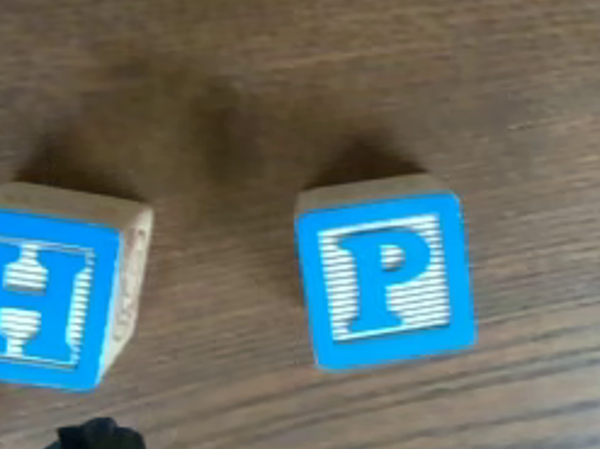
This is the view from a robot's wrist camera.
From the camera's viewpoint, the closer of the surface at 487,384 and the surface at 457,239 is the surface at 457,239.
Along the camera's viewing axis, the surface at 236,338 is 182 millimetres out.
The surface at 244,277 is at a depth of 180 millimetres.
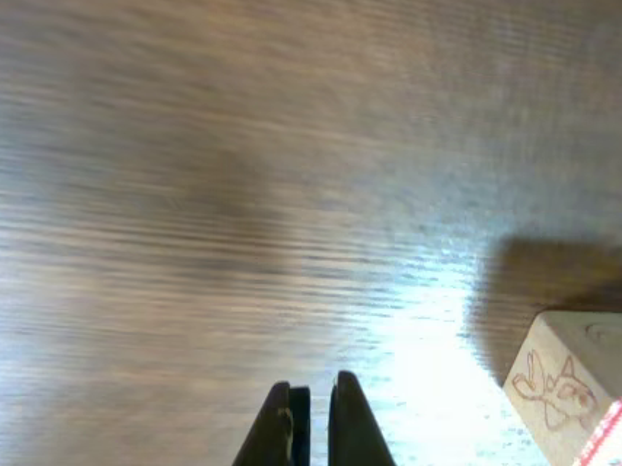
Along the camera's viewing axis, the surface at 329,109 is 91 millimetres out.
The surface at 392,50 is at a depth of 88 millimetres.
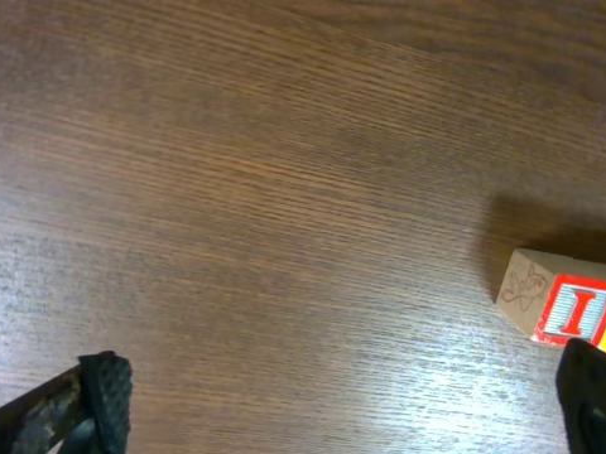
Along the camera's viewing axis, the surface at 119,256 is 170 millimetres out.
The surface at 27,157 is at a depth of 158 millimetres.
